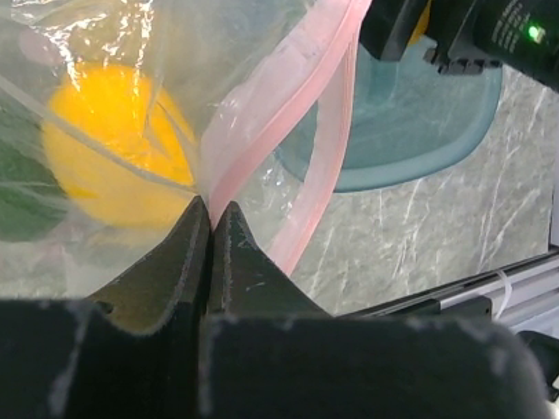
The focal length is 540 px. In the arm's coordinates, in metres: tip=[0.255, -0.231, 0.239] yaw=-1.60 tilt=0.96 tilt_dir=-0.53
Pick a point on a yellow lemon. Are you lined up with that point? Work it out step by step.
Yellow lemon: pixel (112, 102)
Where the gripper would land, going straight down: (77, 165)
Error right in the image ≈ 0.014 m
Error up in the image ≈ 0.029 m
Image right, in the arm's axes = (cos(yaw), sin(yaw)) = (cos(-1.60), sin(-1.60)) = (-0.029, -1.000)
Image up, in the arm's axes = (-sin(yaw), cos(yaw)) = (1.000, -0.029)
Move = error right × image right + error up × image up = 0.014 × (-0.029, -1.000) + 0.029 × (1.000, -0.029) = (0.029, -0.015) m
Target = tip + move = (0.255, -0.231) + (0.029, -0.015) = (0.284, -0.246) m
Distance to move = √(0.029² + (-0.015)²) = 0.033 m
Lined up (within 0.02 m)? 0.033 ≥ 0.02, so no
